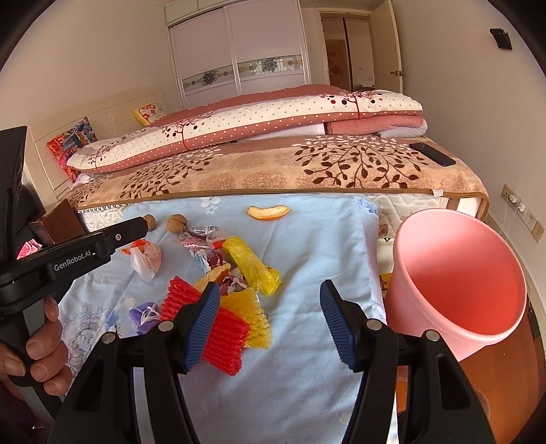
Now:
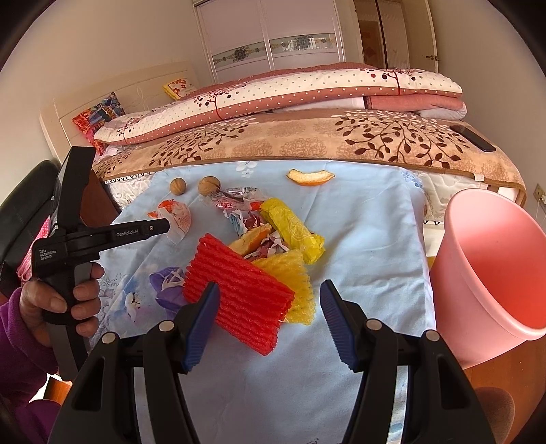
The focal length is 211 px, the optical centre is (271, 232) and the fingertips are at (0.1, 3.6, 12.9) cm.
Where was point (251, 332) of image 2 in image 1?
[218, 357]
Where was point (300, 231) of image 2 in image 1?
[257, 267]
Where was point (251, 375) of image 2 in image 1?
[223, 392]
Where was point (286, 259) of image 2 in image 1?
[242, 296]
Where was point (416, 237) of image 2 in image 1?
[365, 263]
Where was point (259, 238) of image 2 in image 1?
[221, 277]
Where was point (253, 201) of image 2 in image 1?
[215, 240]
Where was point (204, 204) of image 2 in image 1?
[173, 243]
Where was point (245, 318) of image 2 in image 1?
[212, 345]
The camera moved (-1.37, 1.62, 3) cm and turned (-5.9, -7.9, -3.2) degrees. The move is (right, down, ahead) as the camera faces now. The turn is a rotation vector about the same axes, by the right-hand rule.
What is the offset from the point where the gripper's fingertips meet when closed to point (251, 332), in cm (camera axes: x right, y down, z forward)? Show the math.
Match in image 1: (218, 357)
Lens distortion: too large to triangulate
Depth by eye ≈ 13.0 cm
Right of the camera ≈ -1.3 cm
Down from the camera ≈ 6.7 cm
Offset = (right, down, depth) − fingertips = (-1.3, 6.7, 13.0) − (0.1, 3.6, 12.9) = (-1.4, 3.1, 0.1) cm
Between the fingers? no
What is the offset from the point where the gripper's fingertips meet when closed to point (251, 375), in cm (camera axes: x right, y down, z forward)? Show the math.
Match in image 1: (223, 392)
Lens distortion: too large to triangulate
Depth by eye ≈ 13.6 cm
Right of the camera ≈ -1.5 cm
Down from the camera ≈ 11.2 cm
Offset = (right, down, depth) − fingertips = (-1.5, 11.2, 13.6) − (0.1, 3.6, 12.9) = (-1.6, 7.6, 0.7) cm
Between the fingers? no
